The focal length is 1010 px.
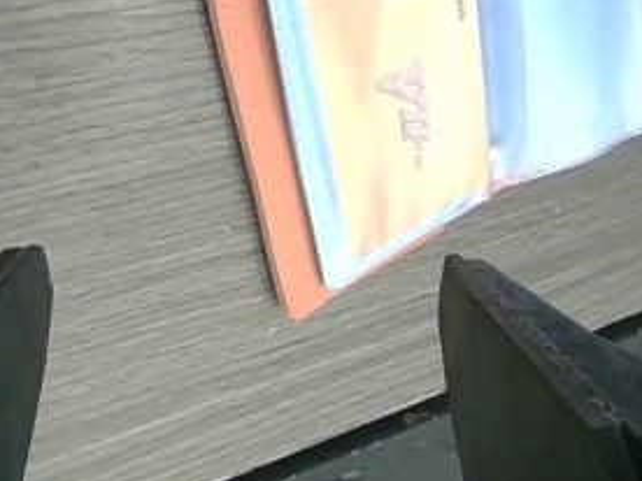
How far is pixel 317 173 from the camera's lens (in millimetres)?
262

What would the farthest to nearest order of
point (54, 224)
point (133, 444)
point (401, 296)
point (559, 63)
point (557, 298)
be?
1. point (557, 298)
2. point (401, 296)
3. point (559, 63)
4. point (133, 444)
5. point (54, 224)

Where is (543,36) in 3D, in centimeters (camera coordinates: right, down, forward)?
(6.3, -5.8, 28.5)

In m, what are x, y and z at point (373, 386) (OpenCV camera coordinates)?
(0.016, 0.045, 0.324)

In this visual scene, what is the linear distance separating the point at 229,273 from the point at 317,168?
3.7cm

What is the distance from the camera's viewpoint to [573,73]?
30.0 centimetres

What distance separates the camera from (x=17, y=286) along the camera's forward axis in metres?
0.128

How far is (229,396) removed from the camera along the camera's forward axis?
0.287 metres

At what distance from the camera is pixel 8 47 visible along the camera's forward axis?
8.08 inches

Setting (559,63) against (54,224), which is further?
(559,63)

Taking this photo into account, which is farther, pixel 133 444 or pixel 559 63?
pixel 559 63

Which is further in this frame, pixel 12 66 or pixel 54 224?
pixel 54 224

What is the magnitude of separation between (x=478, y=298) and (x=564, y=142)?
0.666 ft

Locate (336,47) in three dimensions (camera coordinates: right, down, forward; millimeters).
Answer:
(4, -48, 247)

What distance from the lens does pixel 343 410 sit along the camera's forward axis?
1.047 feet

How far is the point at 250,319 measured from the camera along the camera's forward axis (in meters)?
0.280

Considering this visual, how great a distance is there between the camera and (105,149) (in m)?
0.230

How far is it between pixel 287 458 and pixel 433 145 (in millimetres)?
108

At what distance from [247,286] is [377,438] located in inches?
3.53

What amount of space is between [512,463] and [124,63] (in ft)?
0.475

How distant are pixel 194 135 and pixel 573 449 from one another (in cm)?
16.7

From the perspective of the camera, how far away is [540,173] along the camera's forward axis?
318 millimetres

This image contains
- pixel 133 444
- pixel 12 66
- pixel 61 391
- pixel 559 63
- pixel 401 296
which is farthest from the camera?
pixel 401 296
